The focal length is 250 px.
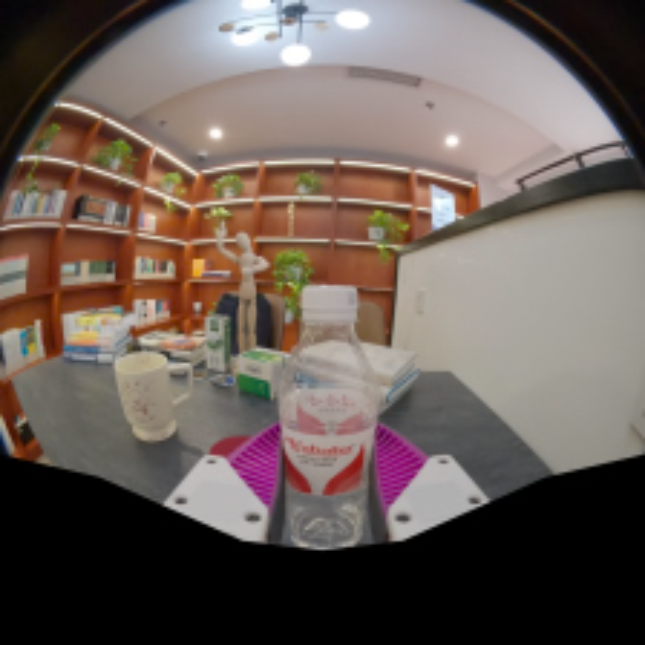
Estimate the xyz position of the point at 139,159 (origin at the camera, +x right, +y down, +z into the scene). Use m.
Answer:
(-1.676, -1.476, 1.409)

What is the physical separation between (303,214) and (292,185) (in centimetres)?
36.8

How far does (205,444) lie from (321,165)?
103.79 inches

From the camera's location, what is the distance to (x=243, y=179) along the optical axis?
2.39 m

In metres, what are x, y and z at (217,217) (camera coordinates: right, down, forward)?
(-1.137, -1.119, 2.370)

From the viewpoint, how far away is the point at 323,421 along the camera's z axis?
0.10m

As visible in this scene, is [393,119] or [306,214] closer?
[393,119]

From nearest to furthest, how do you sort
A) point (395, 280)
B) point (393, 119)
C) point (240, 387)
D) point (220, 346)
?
point (240, 387)
point (220, 346)
point (395, 280)
point (393, 119)

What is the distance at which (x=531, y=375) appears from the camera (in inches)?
12.28

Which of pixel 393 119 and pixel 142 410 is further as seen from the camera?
pixel 393 119

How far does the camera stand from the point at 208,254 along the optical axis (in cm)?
255.6

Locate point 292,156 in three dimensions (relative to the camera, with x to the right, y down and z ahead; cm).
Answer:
(-32.4, -171.5, 220.3)

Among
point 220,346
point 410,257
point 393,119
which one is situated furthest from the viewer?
point 393,119

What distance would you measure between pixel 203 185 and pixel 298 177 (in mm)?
1155

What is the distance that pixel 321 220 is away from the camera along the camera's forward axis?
2411mm

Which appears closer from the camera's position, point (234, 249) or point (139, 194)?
point (139, 194)

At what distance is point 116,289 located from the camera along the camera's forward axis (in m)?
1.58

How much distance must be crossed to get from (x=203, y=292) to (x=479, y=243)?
109.89 inches

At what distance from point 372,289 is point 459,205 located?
1.41 meters

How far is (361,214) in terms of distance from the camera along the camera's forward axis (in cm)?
238.7

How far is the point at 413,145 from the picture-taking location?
1.88 metres

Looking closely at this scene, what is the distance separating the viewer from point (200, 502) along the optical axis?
62 millimetres

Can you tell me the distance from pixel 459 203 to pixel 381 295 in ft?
4.64
